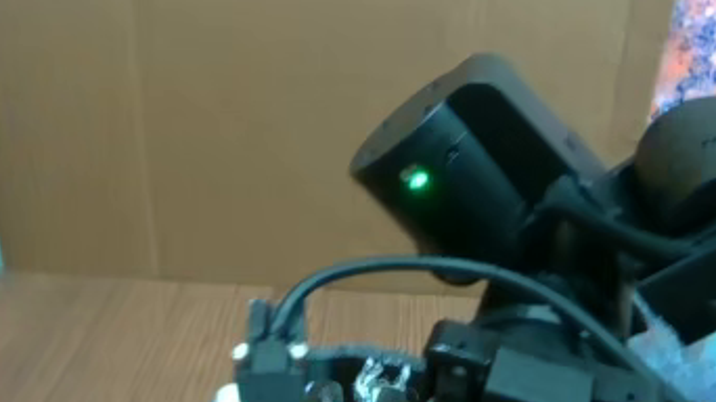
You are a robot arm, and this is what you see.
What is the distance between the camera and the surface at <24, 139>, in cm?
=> About 84.2 centimeters
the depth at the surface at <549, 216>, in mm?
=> About 236 millimeters
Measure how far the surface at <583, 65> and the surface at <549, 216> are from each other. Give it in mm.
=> About 569 millimeters
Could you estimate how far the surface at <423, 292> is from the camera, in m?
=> About 0.912 meters
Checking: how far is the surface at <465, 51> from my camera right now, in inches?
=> About 29.6 inches
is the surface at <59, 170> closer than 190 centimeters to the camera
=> Yep
